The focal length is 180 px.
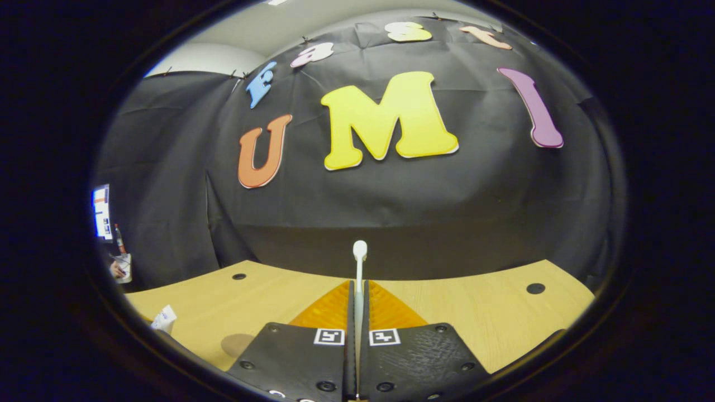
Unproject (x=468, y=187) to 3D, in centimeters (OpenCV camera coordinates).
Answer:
(23.3, -4.5, 33.3)

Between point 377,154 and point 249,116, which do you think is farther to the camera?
point 249,116

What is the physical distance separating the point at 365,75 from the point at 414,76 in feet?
0.550

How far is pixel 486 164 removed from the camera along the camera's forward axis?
308 mm

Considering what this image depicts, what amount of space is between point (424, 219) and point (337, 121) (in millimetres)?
391

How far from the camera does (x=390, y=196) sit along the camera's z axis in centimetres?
40.7

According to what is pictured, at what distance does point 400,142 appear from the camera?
0.399 metres

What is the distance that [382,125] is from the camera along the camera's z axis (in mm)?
416

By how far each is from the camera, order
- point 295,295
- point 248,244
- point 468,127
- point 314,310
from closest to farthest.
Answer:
point 314,310 < point 468,127 < point 295,295 < point 248,244

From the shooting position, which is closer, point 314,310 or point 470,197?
point 314,310

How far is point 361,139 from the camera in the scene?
0.443 m

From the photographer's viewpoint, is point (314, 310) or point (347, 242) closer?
point (314, 310)

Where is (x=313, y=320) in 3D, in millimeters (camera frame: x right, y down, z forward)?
(-26, 73, 78)

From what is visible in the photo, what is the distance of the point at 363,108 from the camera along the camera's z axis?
43.7 centimetres

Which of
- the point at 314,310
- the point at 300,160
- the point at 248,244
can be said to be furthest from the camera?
the point at 248,244

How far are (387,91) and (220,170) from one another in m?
0.852

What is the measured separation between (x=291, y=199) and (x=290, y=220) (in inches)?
2.98

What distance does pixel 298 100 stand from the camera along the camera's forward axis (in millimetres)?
550

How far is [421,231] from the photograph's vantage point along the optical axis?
384 millimetres

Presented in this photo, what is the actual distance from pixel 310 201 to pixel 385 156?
0.815 ft

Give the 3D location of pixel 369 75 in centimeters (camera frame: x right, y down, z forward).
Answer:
(3.1, -47.6, 42.9)

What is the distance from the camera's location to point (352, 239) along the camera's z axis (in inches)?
17.61

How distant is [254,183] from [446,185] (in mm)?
644
